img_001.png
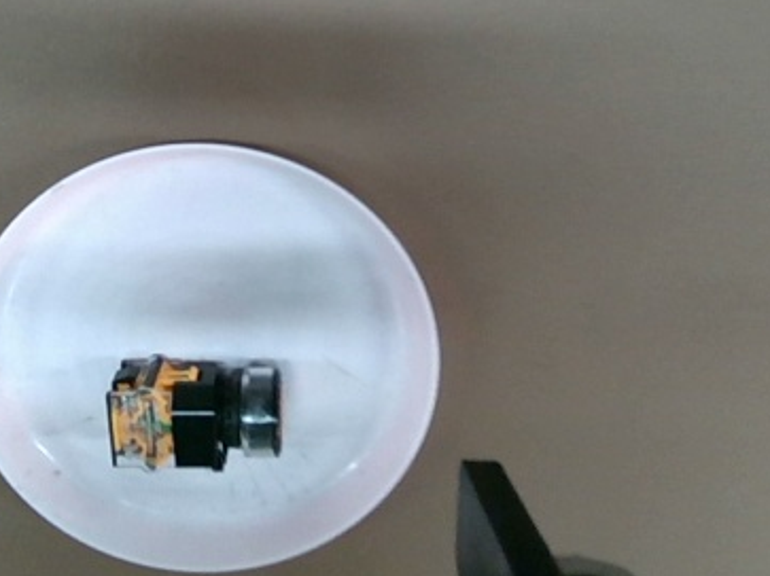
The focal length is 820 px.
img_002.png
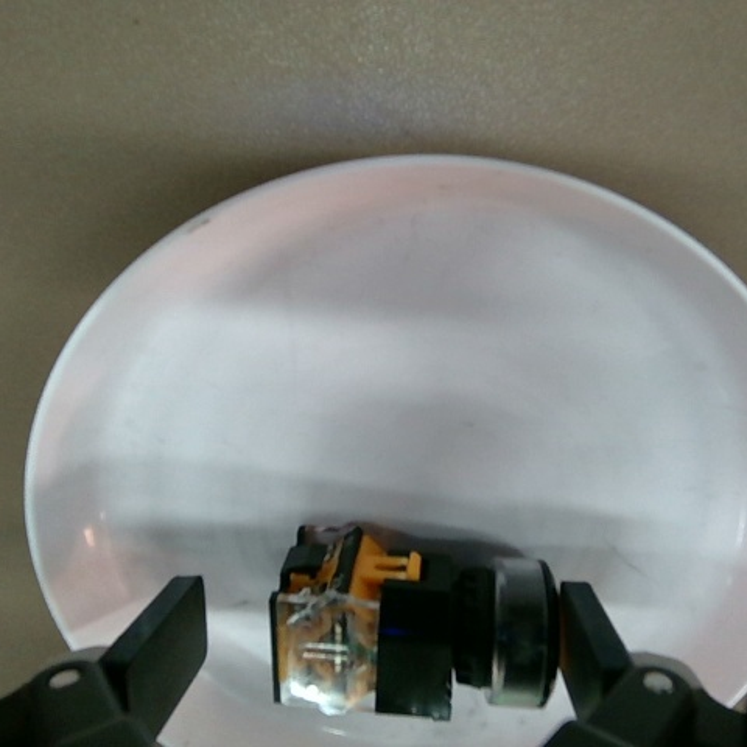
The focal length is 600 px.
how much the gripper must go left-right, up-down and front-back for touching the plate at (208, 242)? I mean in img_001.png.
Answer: 15 millimetres left / 17 millimetres up / 161 millimetres forward.
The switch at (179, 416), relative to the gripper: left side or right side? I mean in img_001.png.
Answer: Left.
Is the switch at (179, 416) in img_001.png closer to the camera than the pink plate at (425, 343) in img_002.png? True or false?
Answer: False.
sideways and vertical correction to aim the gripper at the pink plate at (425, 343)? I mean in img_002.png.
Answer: 10 millimetres right / 70 millimetres up.
